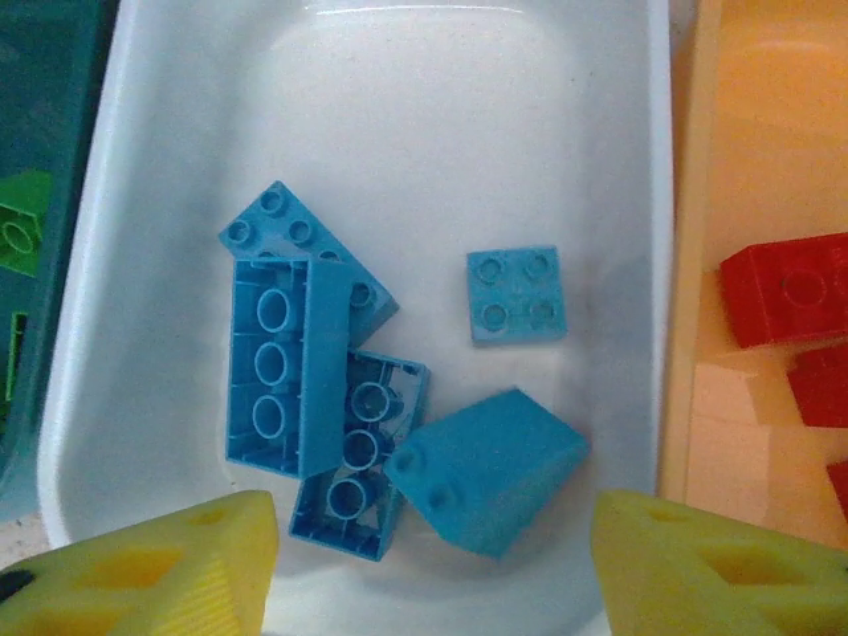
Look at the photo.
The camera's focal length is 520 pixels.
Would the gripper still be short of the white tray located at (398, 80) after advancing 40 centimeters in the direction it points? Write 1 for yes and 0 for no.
0

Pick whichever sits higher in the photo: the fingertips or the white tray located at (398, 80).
The white tray located at (398, 80).

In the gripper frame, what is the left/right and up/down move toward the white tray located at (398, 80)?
Left 1.4 centimeters / up 6.8 centimeters.

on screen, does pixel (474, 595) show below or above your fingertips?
Below.

